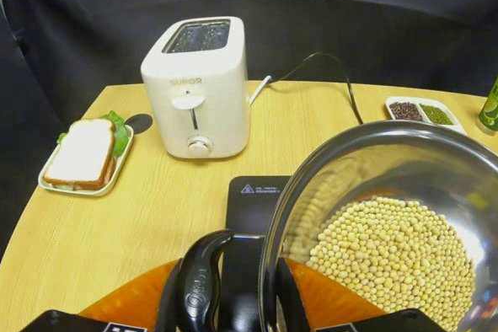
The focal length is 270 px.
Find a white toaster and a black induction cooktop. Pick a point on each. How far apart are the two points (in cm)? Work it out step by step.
White toaster: pixel (198, 85), depth ≈ 27.8 cm
Black induction cooktop: pixel (253, 203), depth ≈ 26.3 cm
Gap across the image ≈ 15.0 cm
Depth gap = 27.8 − 26.3 = 1.5 cm
Distance = √(gap across the image² + depth gap²) = √(15.0² + 1.5²) = 15.1 cm
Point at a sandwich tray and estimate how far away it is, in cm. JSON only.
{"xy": [86, 157], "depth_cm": 32.5}
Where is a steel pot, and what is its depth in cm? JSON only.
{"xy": [443, 178], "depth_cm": 19.3}
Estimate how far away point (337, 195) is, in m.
0.199
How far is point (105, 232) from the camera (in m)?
0.281
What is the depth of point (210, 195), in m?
0.326
